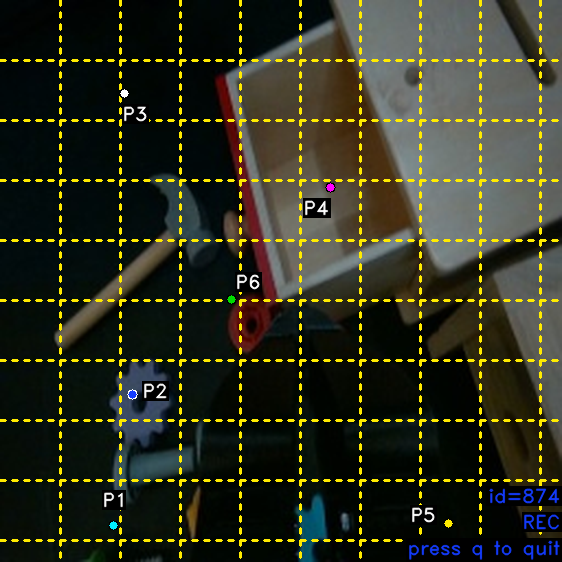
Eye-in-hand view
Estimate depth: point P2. 0.278 m
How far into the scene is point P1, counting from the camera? 0.266 m
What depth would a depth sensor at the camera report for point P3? 0.362 m
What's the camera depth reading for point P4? 0.276 m
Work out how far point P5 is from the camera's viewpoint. 0.068 m
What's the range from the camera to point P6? 0.283 m
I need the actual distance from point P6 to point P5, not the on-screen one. 0.229 m
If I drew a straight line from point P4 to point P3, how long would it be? 0.242 m
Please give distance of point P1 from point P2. 0.076 m
